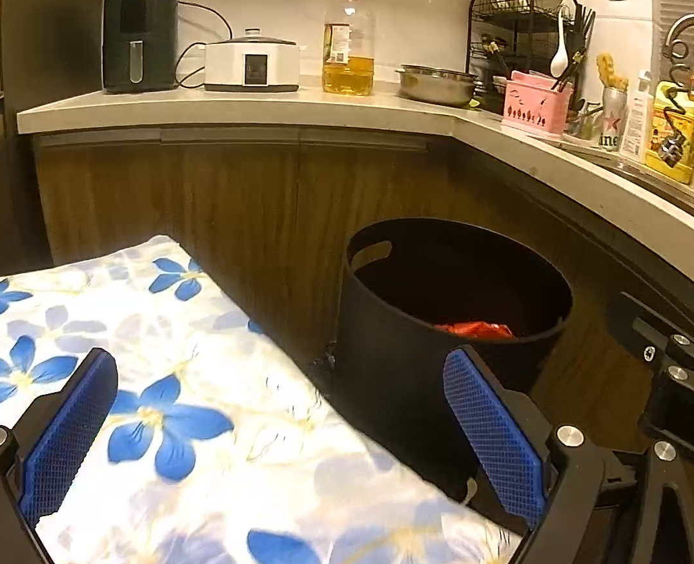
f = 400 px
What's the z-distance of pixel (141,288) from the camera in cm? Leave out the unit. 40.1
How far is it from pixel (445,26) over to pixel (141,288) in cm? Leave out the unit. 136.7
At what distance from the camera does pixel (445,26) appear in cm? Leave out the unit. 120.5
